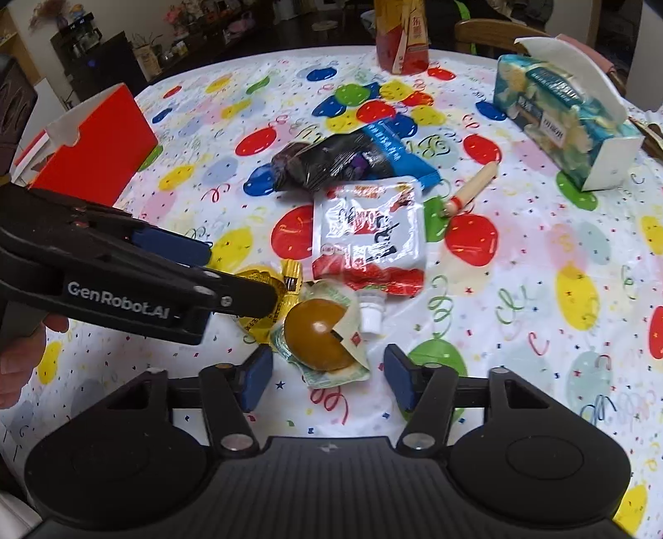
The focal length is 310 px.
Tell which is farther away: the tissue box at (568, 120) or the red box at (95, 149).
the red box
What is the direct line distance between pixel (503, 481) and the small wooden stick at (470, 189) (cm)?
about 22.5 cm
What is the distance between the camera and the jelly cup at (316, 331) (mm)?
about 150 mm
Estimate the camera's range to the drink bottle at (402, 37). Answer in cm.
about 30.1 cm
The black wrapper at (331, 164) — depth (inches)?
about 7.5 in
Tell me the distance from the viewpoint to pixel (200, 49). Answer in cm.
about 226.5 cm
